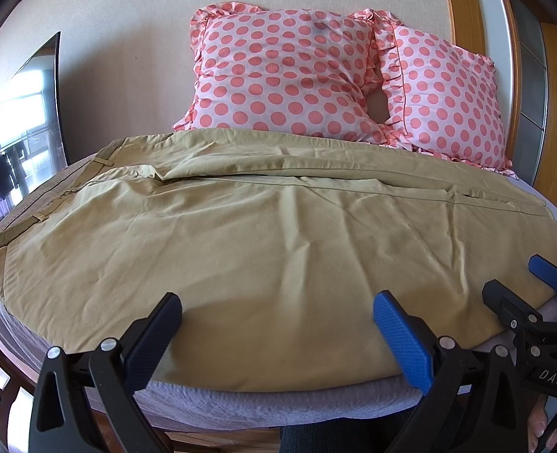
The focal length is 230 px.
From where the picture was taken, point 281,183 is about 24.5 cm away.
From where the picture was taken, point 320,68 is about 42.1 cm away.
From where the picture was taken, point 371,123 is about 43.6 cm away.
